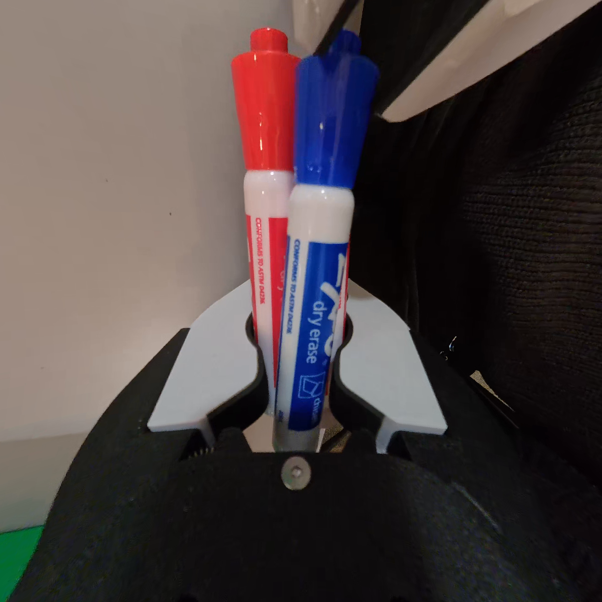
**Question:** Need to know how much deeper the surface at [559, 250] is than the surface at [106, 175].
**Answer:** The surface at [559, 250] is 3.6 centimetres farther back.

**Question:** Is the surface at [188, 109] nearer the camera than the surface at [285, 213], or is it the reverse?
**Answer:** The surface at [285, 213] is closer.

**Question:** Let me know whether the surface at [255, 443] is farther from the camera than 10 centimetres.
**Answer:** Yes

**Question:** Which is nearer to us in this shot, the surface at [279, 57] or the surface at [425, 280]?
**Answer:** The surface at [279, 57] is nearer.

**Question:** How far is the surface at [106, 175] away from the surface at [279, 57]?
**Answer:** 10.3 centimetres

